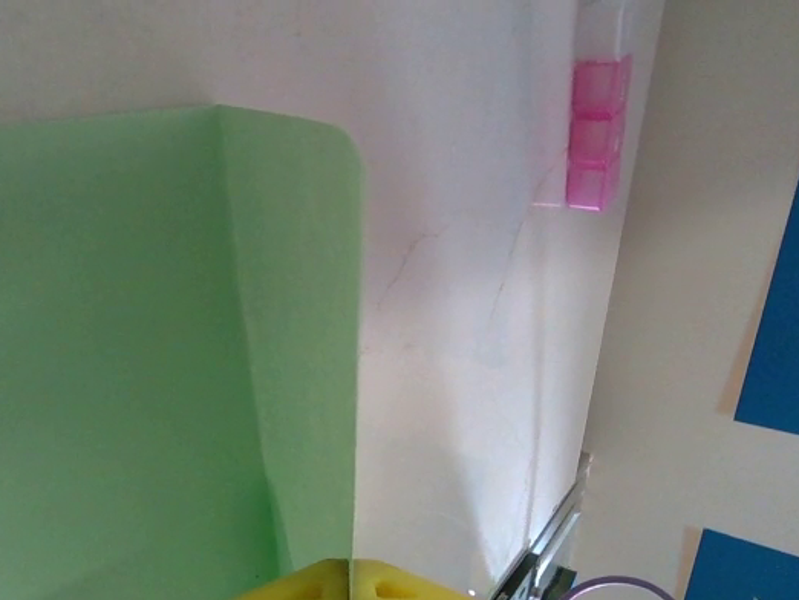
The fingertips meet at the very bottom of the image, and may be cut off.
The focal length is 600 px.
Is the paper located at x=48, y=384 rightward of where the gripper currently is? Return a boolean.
False
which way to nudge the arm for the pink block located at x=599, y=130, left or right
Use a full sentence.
To grasp the pink block located at x=599, y=130, the jaws have to slide right.
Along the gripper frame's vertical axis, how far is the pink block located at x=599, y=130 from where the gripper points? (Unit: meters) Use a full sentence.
The TCP, moving up or down in gripper coordinates to center on the pink block located at x=599, y=130, needs to go 0.044 m up.
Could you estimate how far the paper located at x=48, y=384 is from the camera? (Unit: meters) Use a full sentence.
The z-distance from the camera to the paper located at x=48, y=384 is 0.115 m.
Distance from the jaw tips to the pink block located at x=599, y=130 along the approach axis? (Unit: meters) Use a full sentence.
Only counting the approach direction, the pink block located at x=599, y=130 is forward of the fingertip plane by 0.313 m.
